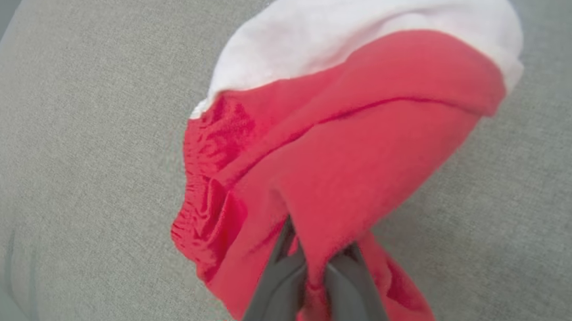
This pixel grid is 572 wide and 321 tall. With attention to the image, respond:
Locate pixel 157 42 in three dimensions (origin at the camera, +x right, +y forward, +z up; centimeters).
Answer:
(-11.7, 31.0, 10.7)

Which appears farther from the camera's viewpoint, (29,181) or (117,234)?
(29,181)

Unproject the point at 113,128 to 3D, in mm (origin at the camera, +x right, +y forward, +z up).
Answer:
(-156, 304, 28)

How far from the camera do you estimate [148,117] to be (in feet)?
0.942

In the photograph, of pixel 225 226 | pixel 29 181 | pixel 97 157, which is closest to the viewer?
pixel 225 226

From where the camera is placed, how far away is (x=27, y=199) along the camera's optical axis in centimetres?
34.4

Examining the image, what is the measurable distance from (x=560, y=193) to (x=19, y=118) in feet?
1.670

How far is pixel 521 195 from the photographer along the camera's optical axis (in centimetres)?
15.7

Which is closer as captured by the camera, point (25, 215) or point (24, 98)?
point (25, 215)

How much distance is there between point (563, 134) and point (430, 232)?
8.6 cm

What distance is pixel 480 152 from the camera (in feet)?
0.558

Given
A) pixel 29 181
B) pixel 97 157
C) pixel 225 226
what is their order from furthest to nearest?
1. pixel 29 181
2. pixel 97 157
3. pixel 225 226

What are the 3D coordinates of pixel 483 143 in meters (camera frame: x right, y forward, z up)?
(0.109, 0.171, 0.010)

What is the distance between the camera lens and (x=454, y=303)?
0.512 ft

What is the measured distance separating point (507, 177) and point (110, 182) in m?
0.298

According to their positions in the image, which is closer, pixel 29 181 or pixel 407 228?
pixel 407 228

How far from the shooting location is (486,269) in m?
0.154

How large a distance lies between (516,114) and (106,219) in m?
0.309

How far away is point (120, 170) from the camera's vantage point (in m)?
0.285

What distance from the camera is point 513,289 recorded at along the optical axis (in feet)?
0.483

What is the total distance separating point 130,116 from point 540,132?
30.5 centimetres

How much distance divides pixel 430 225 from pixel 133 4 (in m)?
0.349

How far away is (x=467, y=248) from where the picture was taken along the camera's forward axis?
16.0cm
